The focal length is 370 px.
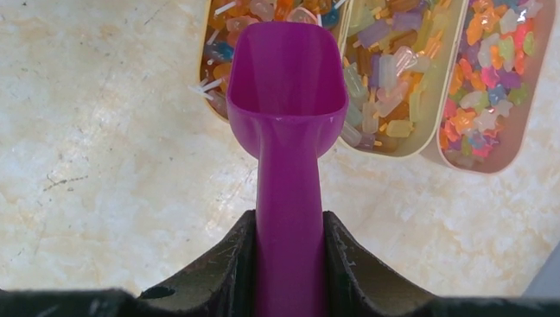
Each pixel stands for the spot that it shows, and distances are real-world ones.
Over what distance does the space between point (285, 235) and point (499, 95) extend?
31.8 cm

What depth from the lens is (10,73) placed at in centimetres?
27.6

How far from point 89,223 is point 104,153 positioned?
58 mm

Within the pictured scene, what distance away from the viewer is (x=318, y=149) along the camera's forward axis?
0.16m

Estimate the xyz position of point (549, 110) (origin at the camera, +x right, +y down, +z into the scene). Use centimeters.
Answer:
(30.1, -5.3, 39.7)

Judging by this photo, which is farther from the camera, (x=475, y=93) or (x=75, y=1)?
(x=475, y=93)

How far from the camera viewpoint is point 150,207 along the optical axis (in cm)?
31.4

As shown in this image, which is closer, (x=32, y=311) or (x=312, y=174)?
(x=32, y=311)

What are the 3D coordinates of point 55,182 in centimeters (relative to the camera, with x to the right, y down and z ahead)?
(-17.1, 1.9, 29.4)

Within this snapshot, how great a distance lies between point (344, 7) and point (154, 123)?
173 mm

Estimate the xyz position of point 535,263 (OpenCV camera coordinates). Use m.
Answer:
(0.311, 0.127, 0.430)

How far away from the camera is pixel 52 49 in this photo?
0.28 meters

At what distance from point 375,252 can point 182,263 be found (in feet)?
0.61

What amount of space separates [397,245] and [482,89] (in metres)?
0.17

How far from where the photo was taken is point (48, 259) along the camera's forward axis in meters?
0.30

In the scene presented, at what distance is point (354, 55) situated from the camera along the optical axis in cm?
30.3

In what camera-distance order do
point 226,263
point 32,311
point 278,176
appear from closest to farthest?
point 32,311
point 226,263
point 278,176

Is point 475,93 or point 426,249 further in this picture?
point 426,249

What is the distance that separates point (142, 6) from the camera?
288mm

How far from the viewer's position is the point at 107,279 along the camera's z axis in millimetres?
315

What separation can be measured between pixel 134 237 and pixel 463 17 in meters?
0.33

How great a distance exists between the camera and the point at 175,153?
1.022ft

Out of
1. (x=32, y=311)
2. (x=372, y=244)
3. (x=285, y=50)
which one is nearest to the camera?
(x=32, y=311)
